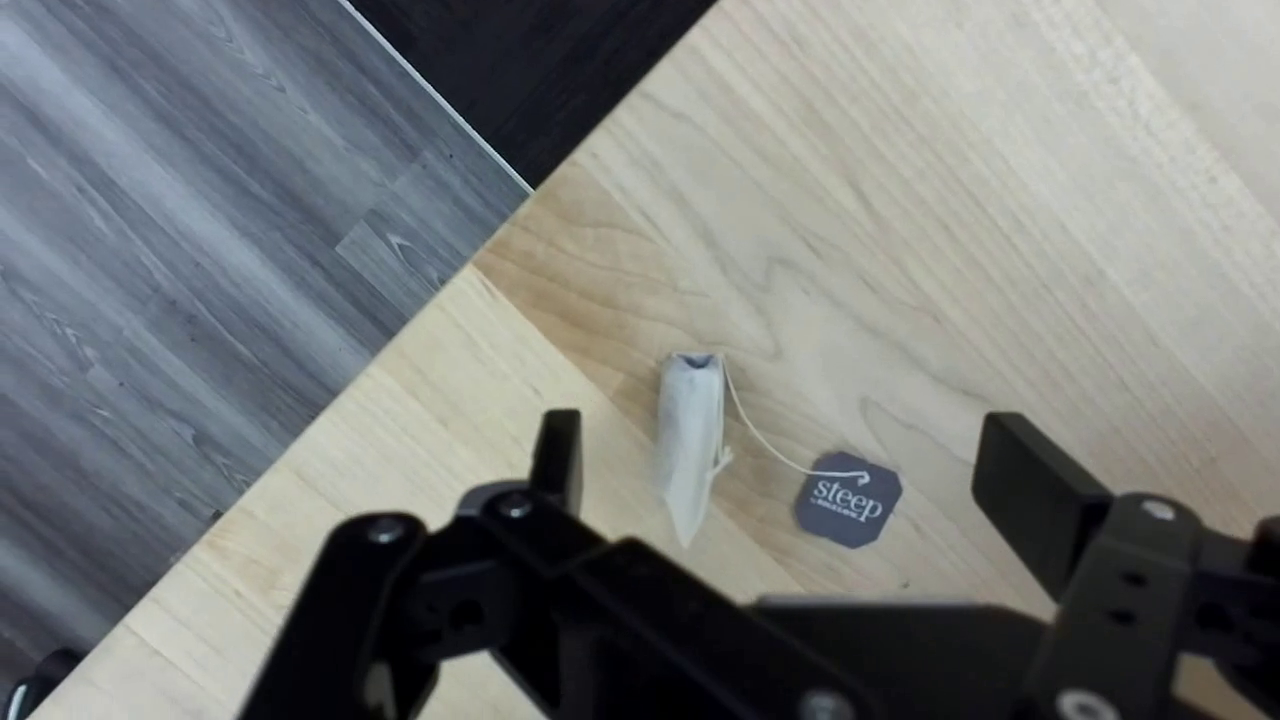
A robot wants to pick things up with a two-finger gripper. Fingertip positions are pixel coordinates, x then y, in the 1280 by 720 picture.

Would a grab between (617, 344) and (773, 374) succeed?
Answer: Yes

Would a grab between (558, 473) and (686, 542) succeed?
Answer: No

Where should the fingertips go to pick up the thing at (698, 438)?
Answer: [[619, 434], [751, 451]]

